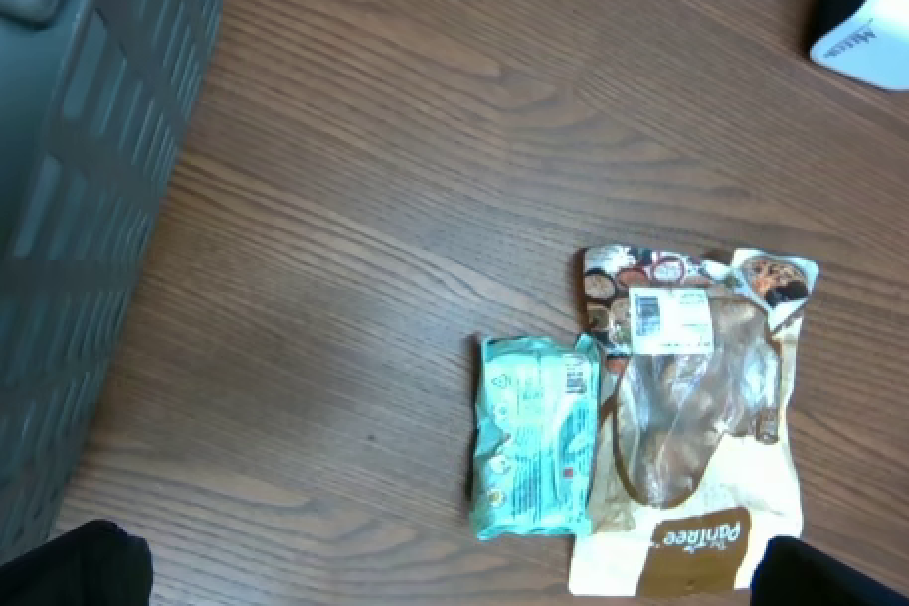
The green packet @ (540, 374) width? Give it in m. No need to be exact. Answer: Close to 0.07 m.
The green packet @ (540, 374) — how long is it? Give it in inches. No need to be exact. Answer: Around 4 in long.
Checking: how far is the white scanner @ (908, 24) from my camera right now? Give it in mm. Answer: 379 mm, roughly.
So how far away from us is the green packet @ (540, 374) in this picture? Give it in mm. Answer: About 381 mm from the camera.
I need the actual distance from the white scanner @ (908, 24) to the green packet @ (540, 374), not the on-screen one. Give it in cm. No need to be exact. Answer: Around 30 cm.
